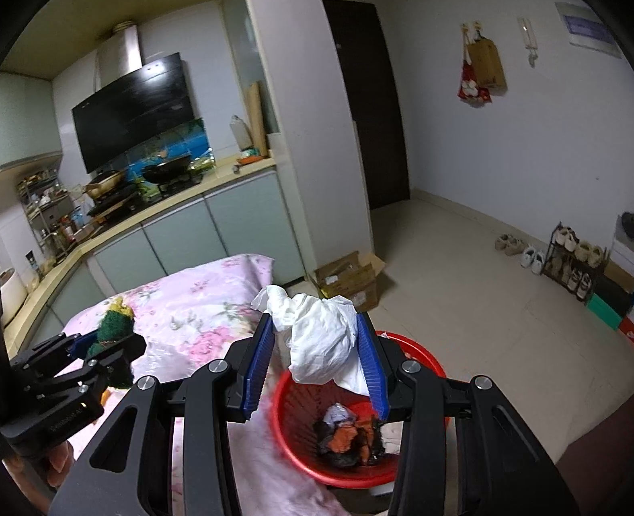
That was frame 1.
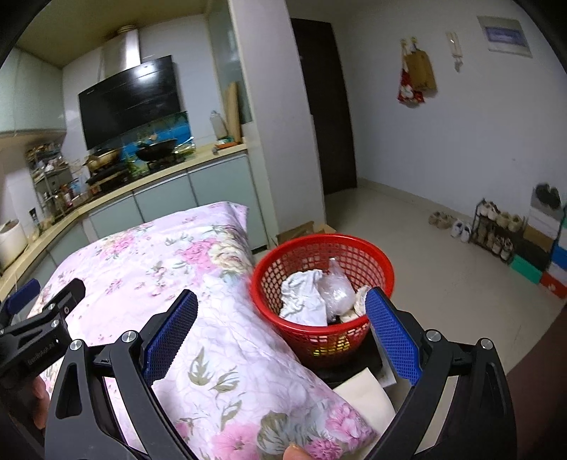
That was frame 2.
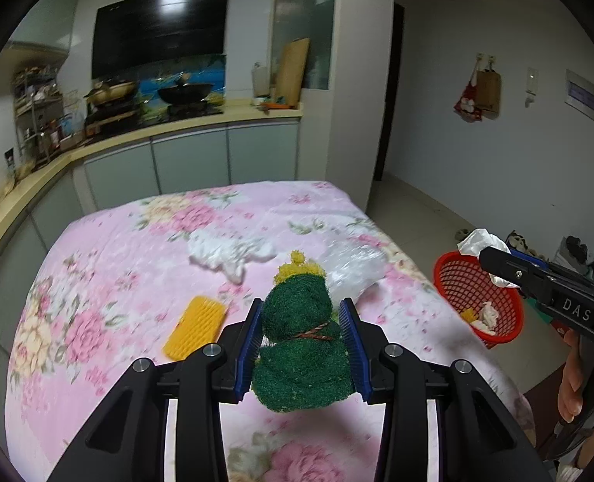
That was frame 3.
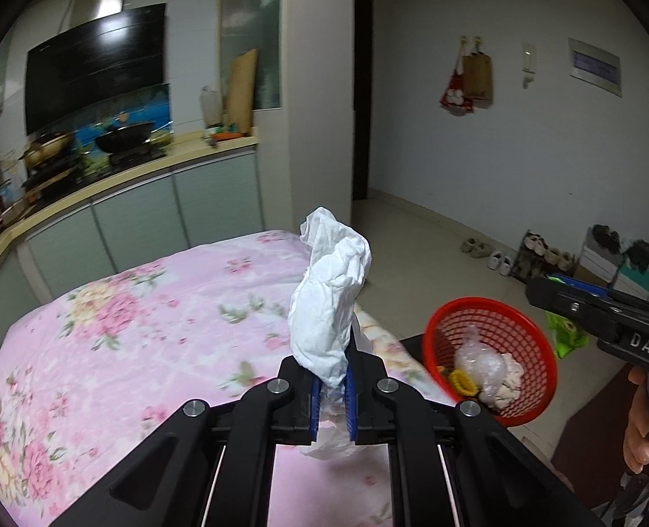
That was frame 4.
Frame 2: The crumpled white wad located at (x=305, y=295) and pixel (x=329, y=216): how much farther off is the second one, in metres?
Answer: 1.570 meters.
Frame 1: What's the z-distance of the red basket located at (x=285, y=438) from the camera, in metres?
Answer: 0.213 meters.
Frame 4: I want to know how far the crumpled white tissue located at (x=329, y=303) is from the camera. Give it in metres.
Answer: 0.085 meters.
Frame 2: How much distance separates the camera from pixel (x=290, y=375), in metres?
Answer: 0.174 meters.
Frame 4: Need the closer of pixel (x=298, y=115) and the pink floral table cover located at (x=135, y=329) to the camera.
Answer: The pink floral table cover located at (x=135, y=329).
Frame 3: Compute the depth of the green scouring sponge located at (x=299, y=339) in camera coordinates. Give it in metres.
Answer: 0.089 meters.
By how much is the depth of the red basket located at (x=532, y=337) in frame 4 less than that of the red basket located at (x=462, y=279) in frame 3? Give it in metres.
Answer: 0.111 meters.
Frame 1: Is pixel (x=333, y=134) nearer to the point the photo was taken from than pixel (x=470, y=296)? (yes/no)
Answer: Yes.
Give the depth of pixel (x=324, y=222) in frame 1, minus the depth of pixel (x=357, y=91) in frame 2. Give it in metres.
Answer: -0.723 meters.
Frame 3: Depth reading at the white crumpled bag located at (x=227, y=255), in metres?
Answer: 0.281 meters.
